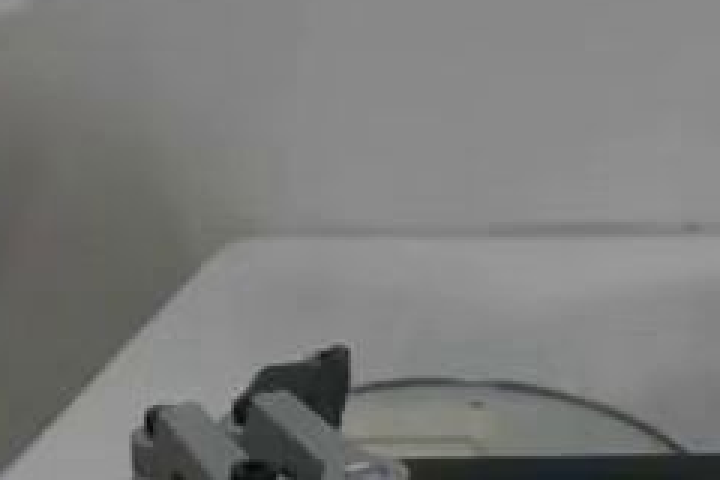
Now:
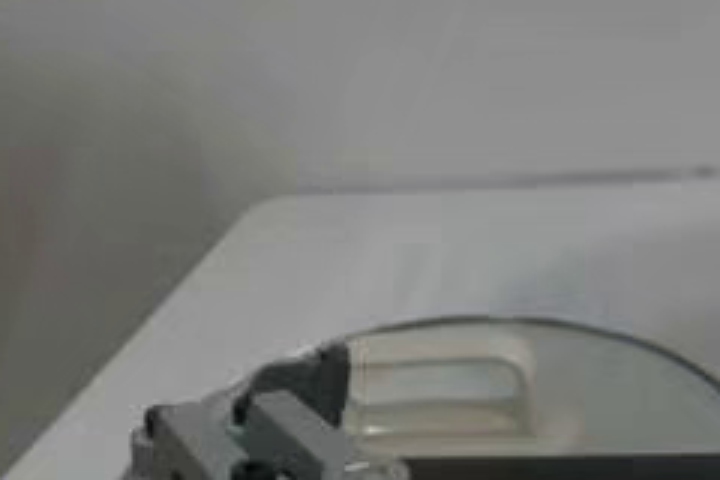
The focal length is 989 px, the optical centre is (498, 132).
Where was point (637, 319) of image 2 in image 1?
[614, 384]
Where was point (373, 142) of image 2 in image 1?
[350, 183]
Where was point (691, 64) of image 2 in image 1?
[678, 116]
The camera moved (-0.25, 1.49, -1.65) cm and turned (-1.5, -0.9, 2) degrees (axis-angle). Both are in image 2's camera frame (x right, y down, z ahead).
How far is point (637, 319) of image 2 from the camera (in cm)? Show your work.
Match in image 1: (614, 384)
Lens distortion: small
Corrected for the turn = (614, 384) rotated by (1.5, 0.9, -2) degrees = (637, 353)
Shift in y = 353 - 319 = 34 px
Pixels from centre = 353 - 132 = 221 px
Depth = (focal length × move down - pixels from centre × move ahead) / shift = (989 × 1.49 - 221 × (-1.65)) / 34 = (1473.61 - (-364.65)) / 34 = 1838.26 / 34 = 54.1 cm
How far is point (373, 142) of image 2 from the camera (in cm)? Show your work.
Match in image 1: (350, 183)
Lens distortion: small
Corrected for the turn = (350, 183) rotated by (1.5, 0.9, -2) degrees = (367, 162)
Shift in y = 162 - 142 = 20 px
Pixels from centre = 162 - 132 = 30 px
Depth = (focal length × move down - pixels from centre × move ahead) / shift = (989 × 1.49 - 30 × (-1.65)) / 20 = (1473.61 - (-49.5)) / 20 = 1523.11 / 20 = 76.2 cm
